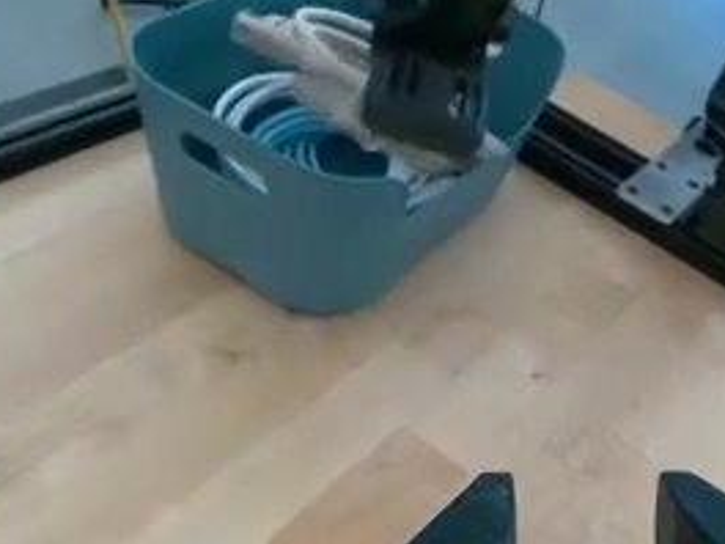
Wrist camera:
Is the distance from the camera to point (177,493) greater than the distance to point (569,383)?
[a] Yes
[b] No
b
Next: point (402,210) or point (712,232), which is closer to the camera?
[a] point (712,232)
[b] point (402,210)
b
Need depth of point (152,97) from the camera.
[a] 20 in
[b] 10 in
a
please estimate depth for point (402,309)
[a] 35 in
[b] 23 in
b
From where this photo was taken, how far away is point (641,204)?
[a] 12 in
[b] 3 in
[c] 6 in
[d] 27 in
d
